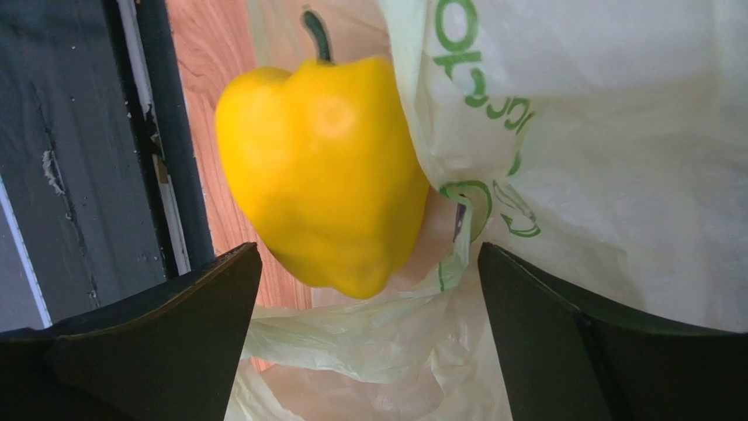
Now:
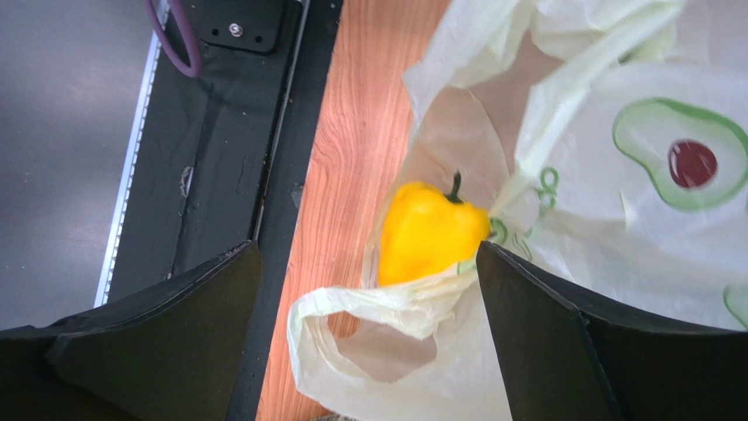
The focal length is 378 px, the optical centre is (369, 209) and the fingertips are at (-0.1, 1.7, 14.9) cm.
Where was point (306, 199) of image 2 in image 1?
[201, 153]
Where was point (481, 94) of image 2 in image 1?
out of view
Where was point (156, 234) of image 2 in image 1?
[59, 246]
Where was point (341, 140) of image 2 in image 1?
[211, 41]
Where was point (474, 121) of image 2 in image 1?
out of view
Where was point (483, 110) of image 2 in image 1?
out of view
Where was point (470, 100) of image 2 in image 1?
out of view
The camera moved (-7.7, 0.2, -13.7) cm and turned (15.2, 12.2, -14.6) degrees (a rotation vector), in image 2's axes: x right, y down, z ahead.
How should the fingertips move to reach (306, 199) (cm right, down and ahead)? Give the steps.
In image 1: (201, 153)
Lens distortion: small
Without the rotation = (201, 153) rotated by (-15.2, -12.2, 14.6) degrees = (108, 197)
Shift in x = 108 − 306 = -198 px
Pixels from centre = 108 − 369 = -261 px
Depth = (focal length × move right − pixels from centre × move ahead) ÷ shift = (378 × (-7.7) − (-261) × (-13.7)) ÷ (-198) = (-2910.6 − 3575.7) ÷ (-198) = -6486.3 ÷ (-198) = 32.8 cm
Right of the camera = (x − centre x) × depth ÷ focal length = (306 − 369) × 32.8 ÷ 378 = -5.5 cm
Down from the camera = (y − centre y) × depth ÷ focal length = (199 − 209) × 32.8 ÷ 378 = -0.9 cm
From the fingertips = (right, down, depth) − fingertips = (-5.5, -0.9, 32.8) − (-0.1, 1.7, 14.9) = (-5.4, -2.6, 17.9) cm
Between the fingers? no
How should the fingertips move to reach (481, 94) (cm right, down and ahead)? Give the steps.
In image 1: out of view, so can't triangulate
Depth ≈ 30.4 cm
Right of the camera = (x − centre x) × depth ÷ focal length = (481 − 369) × 30.4 ÷ 378 = 9.0 cm
Down from the camera = (y − centre y) × depth ÷ focal length = (94 − 209) × 30.4 ÷ 378 = -9.2 cm
From the fingertips = (right, down, depth) − fingertips = (9.0, -9.2, 30.4) − (-0.1, 1.7, 14.9) = (9.1, -10.9, 15.5) cm
Between the fingers? no
